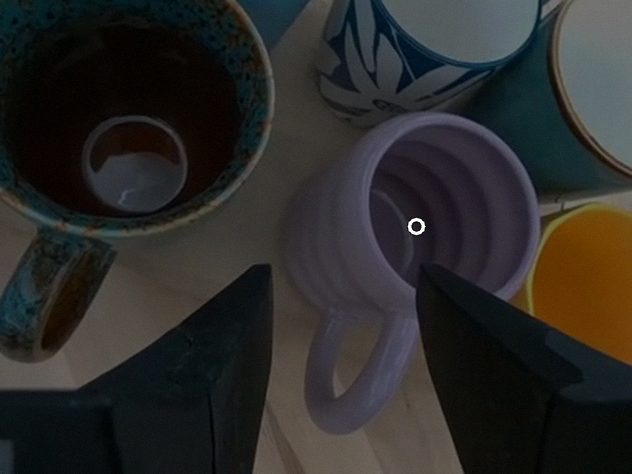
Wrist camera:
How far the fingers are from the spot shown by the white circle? roughly 0.187m
